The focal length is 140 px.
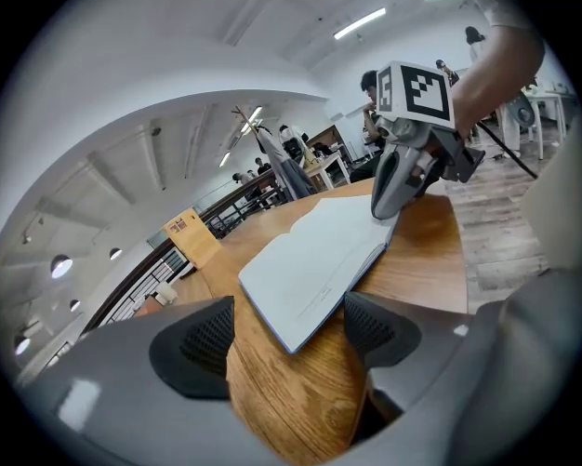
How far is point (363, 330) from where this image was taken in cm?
6.5

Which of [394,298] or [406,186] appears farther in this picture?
[406,186]

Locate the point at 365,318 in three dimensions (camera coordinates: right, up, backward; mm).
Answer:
(40, -46, -63)

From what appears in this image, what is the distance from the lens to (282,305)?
15.9cm

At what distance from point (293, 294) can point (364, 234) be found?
125mm

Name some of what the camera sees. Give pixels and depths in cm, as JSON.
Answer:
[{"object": "notebook", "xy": [313, 263], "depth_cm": 19.4}]

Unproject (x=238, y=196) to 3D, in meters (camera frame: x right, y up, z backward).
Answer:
(-0.506, 0.349, -1.272)

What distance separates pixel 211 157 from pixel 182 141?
75.04 inches

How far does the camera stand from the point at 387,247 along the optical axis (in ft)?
0.504

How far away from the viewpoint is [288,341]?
0.115 metres

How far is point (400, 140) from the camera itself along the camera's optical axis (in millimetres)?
126

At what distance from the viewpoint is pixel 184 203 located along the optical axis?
16.040 ft

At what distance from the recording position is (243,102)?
2950 millimetres

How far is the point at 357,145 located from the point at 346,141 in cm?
37.5

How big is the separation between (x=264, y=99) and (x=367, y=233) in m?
5.121

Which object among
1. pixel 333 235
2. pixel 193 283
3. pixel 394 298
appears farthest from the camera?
pixel 193 283

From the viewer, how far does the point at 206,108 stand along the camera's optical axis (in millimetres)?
2398

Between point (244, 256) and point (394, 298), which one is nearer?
point (394, 298)
